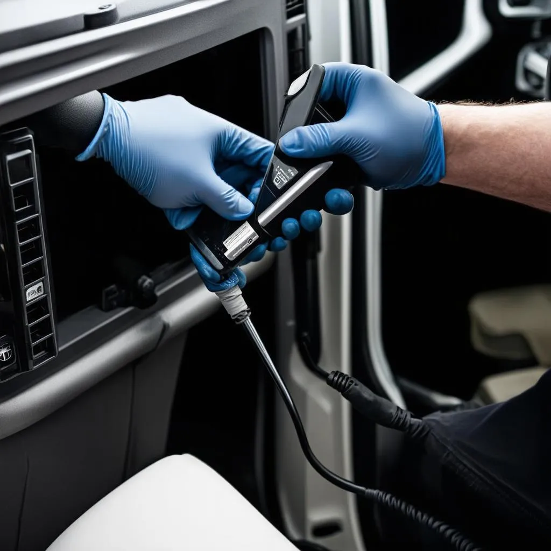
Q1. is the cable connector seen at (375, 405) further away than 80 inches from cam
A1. no

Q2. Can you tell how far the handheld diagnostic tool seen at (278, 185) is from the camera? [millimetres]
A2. Maybe 839 millimetres.

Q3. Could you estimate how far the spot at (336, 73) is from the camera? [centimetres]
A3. Roughly 84.2 centimetres.

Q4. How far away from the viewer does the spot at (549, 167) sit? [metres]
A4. Estimated at 0.833 metres.

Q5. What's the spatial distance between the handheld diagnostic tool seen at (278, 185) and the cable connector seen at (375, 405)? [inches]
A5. Around 8.9 inches.

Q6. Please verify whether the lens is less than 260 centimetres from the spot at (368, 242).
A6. yes

